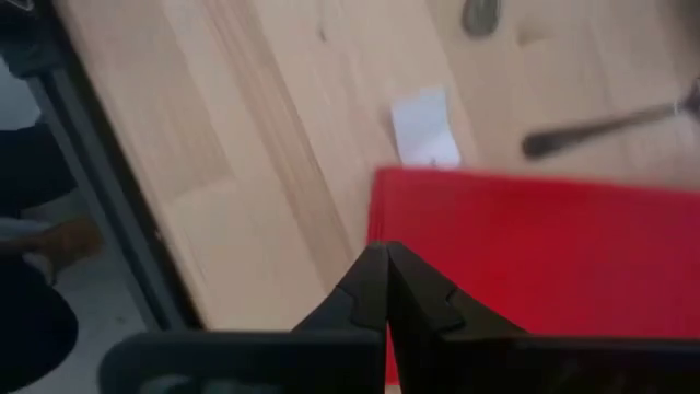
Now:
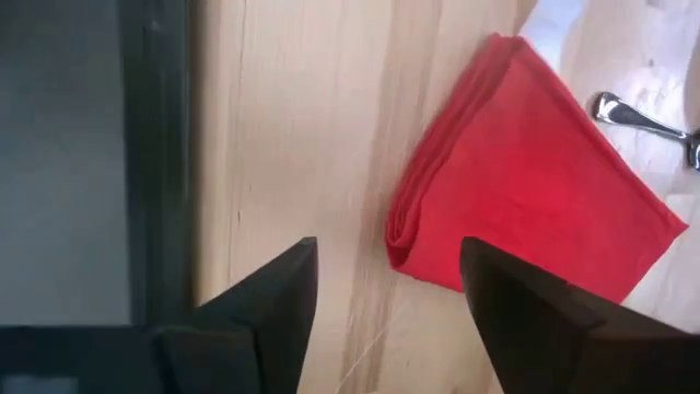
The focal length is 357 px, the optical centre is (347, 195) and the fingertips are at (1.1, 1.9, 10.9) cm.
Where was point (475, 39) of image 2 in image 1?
[363, 173]
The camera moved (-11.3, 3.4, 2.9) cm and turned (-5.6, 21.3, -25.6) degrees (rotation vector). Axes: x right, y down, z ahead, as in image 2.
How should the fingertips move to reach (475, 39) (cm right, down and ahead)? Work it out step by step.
Match in image 1: (363, 173)
Lens distortion: small
With the camera's turn undone = (363, 173) rotated by (5.6, -21.3, 25.6) degrees = (247, 116)
Disparity in x = 247 − 475 = -228 px
Pixels from centre = 247 − 347 = -100 px
Depth = (focal length × move right − pixels from centre × move ahead) ÷ disparity = (357 × (-11.3) − (-100) × 2.9) ÷ (-228) = (-4034.1 − (-290)) ÷ (-228) = -3744.1 ÷ (-228) = 16.4 cm
Right of the camera = (x − centre x) × depth ÷ focal length = (475 − 347) × 16.4 ÷ 357 = 5.9 cm
Down from the camera = (y − centre y) × depth ÷ focal length = (39 − 195) × 16.4 ÷ 357 = -7.2 cm
From the fingertips = (right, down, depth) − fingertips = (5.9, -7.2, 16.4) − (1.1, 1.9, 10.9) = (4.8, -9.1, 5.5) cm
Is that point where the fingertips would close? no
